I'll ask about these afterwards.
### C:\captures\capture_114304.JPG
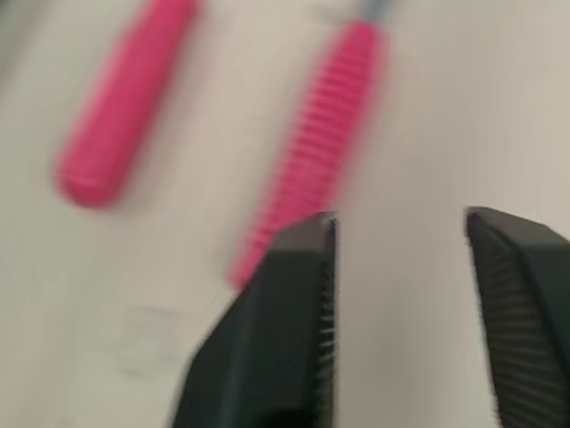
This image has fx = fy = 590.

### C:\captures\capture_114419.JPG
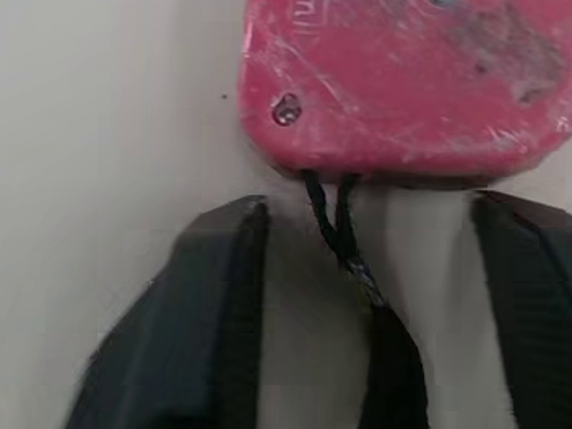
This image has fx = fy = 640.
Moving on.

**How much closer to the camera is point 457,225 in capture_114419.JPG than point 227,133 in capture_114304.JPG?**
102 mm

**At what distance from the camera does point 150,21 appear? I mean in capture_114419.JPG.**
110 mm

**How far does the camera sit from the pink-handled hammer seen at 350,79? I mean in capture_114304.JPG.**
197 mm

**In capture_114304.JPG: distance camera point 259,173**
200 mm

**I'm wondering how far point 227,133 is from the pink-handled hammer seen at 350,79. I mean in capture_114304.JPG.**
46 mm

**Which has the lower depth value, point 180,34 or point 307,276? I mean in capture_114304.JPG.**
point 307,276

